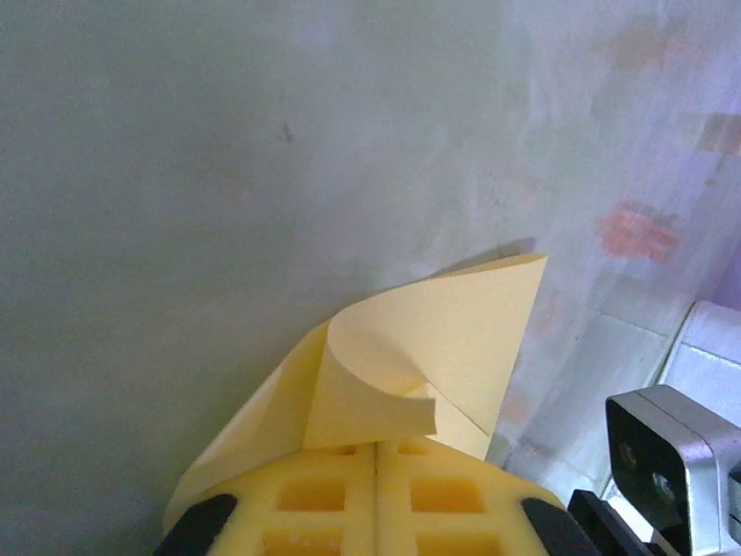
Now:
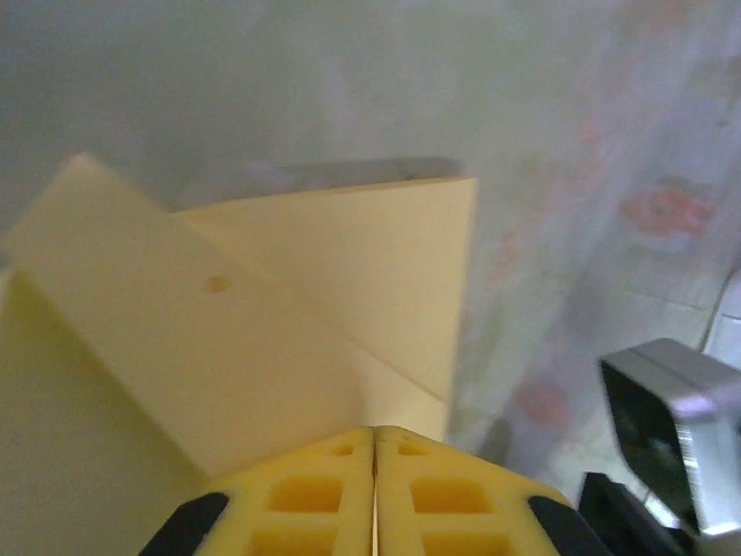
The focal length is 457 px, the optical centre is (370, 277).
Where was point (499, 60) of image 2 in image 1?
[577, 157]
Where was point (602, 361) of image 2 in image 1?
[609, 401]
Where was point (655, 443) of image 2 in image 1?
[653, 476]
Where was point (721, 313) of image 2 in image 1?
[681, 340]
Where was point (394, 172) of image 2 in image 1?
[494, 257]
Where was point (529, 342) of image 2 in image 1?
[550, 380]
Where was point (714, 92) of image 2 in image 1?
[710, 157]
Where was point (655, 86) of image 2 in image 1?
[672, 159]
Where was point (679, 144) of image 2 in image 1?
[678, 203]
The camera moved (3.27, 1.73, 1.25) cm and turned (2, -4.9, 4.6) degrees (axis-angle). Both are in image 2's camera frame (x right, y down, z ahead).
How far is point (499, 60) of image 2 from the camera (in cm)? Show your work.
Match in image 1: (577, 157)
Lens distortion: small
Corrected for the turn = (577, 157) rotated by (-2, 4.9, -4.6) degrees = (614, 151)
Disparity in x = 614 − 499 = 115 px
Pixels from centre = 614 − 370 = 244 px
Depth = (focal length × move right − pixels from centre × move ahead) ÷ disparity = (457 × 3.27 − 244 × 1.25) ÷ 115 = (1494.39 − 305) ÷ 115 = 1189.39 ÷ 115 = 10.3 cm
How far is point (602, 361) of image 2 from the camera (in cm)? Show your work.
Match in image 1: (609, 401)
Lens distortion: small
Corrected for the turn = (609, 401) rotated by (-2, 4.9, -4.6) degrees = (675, 403)
Disparity in x = 675 − 602 = 73 px
Pixels from centre = 675 − 370 = 305 px
Depth = (focal length × move right − pixels from centre × move ahead) ÷ disparity = (457 × 3.27 − 305 × 1.25) ÷ 73 = (1494.39 − 381.25) ÷ 73 = 1113.14 ÷ 73 = 15.2 cm
